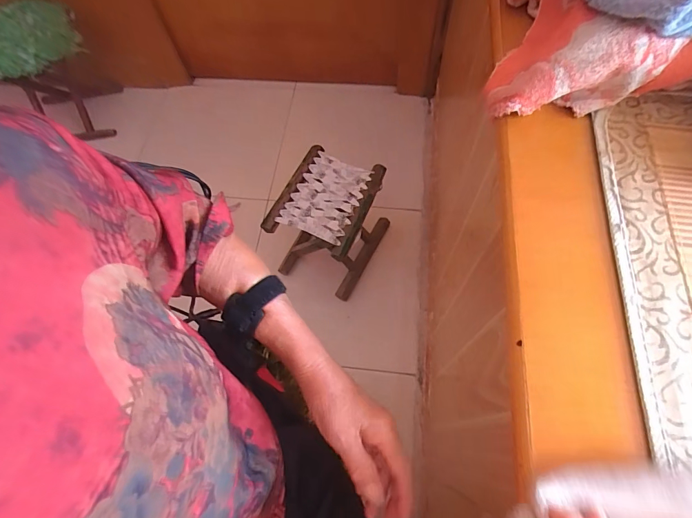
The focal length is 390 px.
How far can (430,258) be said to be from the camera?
1.081 metres

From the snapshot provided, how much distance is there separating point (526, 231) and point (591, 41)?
0.179m

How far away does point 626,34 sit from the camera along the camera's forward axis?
0.338 m

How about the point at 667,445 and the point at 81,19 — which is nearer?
the point at 667,445

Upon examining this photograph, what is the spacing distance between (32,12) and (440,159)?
1.300 meters

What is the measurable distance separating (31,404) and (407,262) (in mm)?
1012

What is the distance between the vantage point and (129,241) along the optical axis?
0.803ft

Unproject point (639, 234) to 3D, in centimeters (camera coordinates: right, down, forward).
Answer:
(24.4, -2.0, 32.3)

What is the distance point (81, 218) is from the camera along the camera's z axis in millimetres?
197

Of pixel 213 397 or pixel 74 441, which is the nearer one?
pixel 74 441

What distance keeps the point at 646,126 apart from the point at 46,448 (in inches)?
19.72

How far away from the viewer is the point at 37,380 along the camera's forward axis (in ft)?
0.488

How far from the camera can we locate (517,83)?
391 mm

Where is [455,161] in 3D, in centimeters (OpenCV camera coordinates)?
(29.5, -26.1, 104.2)

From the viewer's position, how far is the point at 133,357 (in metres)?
0.200

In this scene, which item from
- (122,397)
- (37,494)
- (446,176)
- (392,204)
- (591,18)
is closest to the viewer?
(37,494)

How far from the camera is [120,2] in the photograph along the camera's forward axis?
3.748 ft

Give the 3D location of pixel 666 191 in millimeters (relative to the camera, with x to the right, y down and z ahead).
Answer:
(281, -59, 342)

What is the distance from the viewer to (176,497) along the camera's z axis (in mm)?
205

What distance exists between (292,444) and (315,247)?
0.673 metres

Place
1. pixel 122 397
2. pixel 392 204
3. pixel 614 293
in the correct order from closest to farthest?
pixel 122 397, pixel 614 293, pixel 392 204

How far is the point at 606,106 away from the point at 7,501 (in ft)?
1.623

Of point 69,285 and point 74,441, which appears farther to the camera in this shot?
point 69,285
